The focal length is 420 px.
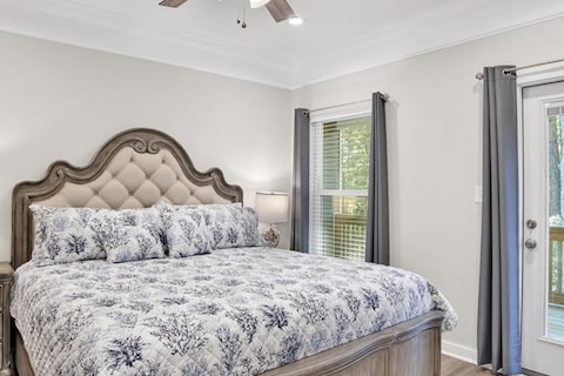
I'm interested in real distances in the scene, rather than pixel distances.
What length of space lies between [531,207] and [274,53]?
2.84 m

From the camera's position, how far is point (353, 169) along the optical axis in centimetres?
436

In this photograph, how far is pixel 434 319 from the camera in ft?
8.22

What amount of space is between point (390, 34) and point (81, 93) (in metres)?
2.72

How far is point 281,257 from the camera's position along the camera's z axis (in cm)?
304

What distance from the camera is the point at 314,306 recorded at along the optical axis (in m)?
1.93

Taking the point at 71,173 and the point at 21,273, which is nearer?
the point at 21,273

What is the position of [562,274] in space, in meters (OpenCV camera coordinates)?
(1.92, 0.59, 2.89)

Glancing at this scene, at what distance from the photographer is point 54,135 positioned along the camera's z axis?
3.29 m

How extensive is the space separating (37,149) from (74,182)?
367 millimetres

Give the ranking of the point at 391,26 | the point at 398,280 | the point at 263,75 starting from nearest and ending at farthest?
the point at 398,280 < the point at 391,26 < the point at 263,75

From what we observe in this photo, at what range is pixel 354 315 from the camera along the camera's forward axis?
6.82ft

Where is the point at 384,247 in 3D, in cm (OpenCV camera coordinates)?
(92, 53, 375)

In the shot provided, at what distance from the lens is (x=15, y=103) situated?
3.12 metres

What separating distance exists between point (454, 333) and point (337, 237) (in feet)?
5.07

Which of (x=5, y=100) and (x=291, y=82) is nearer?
(x=5, y=100)

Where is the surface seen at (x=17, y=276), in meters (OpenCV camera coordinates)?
(-1.75, 0.59, 2.70)

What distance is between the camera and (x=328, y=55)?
436 centimetres

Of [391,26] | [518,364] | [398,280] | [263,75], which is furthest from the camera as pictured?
[263,75]

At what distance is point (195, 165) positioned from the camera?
161 inches

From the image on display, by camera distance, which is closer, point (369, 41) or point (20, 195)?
point (20, 195)

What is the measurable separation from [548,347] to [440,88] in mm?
2072

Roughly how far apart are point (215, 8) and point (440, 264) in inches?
109
